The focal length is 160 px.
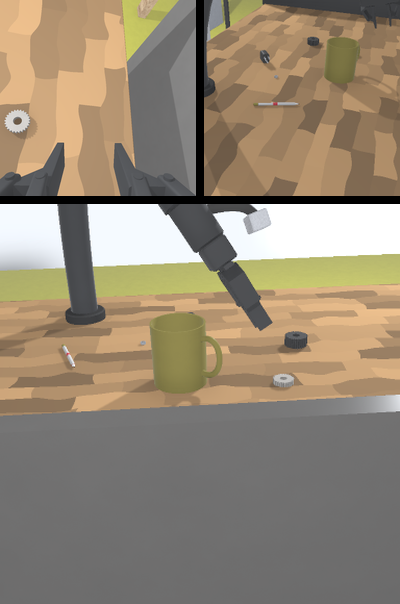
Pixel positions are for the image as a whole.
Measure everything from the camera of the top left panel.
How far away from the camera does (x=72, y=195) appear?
0.726 feet

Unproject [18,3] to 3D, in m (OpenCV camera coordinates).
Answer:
(-0.156, -0.186, 0.311)

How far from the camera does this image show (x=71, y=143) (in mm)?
247

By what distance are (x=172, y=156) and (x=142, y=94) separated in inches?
13.08

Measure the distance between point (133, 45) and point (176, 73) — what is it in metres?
1.138

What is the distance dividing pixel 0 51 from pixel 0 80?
0.056 meters

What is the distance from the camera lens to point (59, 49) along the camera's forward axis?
0.992 feet

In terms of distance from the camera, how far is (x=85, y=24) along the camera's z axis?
345 millimetres

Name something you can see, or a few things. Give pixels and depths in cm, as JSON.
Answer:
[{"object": "gear", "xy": [14, 116], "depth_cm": 22.7}]

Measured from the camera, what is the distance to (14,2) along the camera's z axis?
0.309 metres

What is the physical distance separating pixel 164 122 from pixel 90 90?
463mm

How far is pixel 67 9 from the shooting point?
34.6 cm

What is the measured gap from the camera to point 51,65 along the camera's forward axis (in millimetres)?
286

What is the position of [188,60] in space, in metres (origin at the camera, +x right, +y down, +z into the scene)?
(0.312, -0.129, 0.571)

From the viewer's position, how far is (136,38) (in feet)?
5.628
